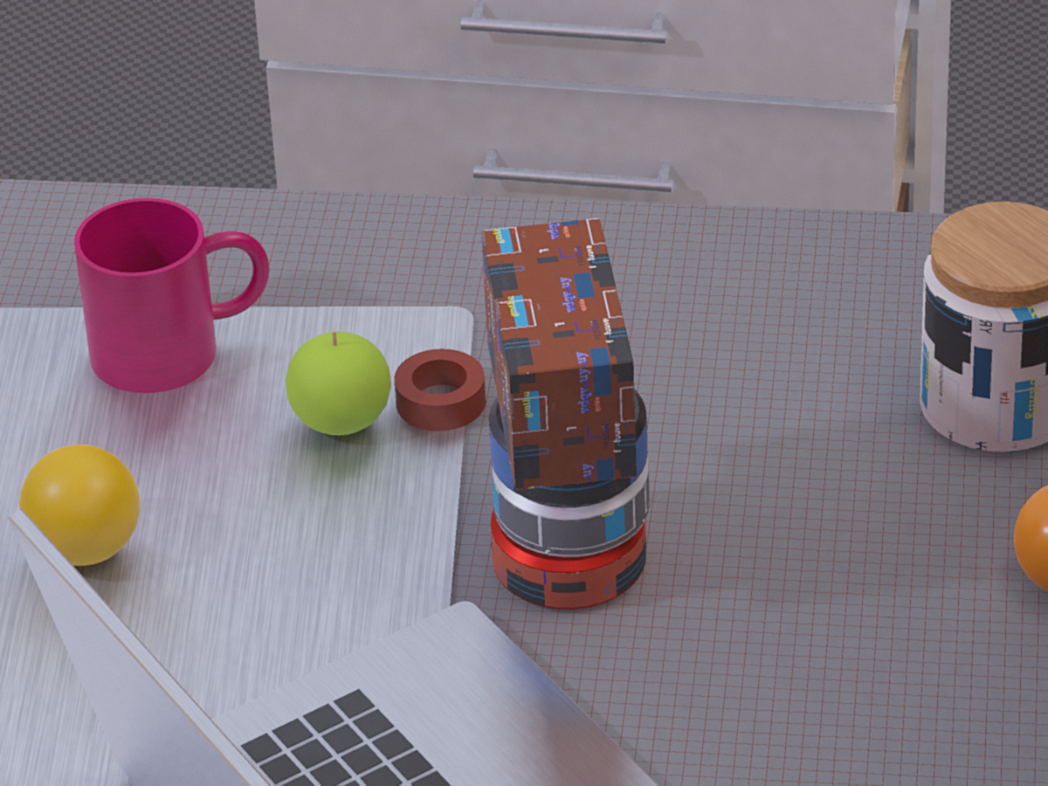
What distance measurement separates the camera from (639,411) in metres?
2.211

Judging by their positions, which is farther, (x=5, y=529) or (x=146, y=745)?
(x=5, y=529)

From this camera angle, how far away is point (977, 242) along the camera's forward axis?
7.519ft

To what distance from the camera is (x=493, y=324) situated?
7.184 feet

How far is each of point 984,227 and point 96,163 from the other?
6.608ft

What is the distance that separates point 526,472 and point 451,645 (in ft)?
0.370

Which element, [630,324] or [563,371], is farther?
[630,324]

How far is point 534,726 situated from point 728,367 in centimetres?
33.3

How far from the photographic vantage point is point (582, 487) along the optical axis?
7.194 feet

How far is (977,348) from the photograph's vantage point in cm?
228.5

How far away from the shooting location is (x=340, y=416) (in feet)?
7.657

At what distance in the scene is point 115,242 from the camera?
2.415 metres

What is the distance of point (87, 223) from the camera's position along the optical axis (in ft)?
7.836

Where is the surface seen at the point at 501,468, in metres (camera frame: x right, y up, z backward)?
(-0.012, -0.041, -2.210)

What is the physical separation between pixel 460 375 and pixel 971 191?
70.37 inches

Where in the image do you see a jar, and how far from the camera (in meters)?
(988, 327), 2.273 meters

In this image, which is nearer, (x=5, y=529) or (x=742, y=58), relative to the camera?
(x=5, y=529)

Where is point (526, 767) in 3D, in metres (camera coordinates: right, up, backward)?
(0.001, -0.194, -2.132)
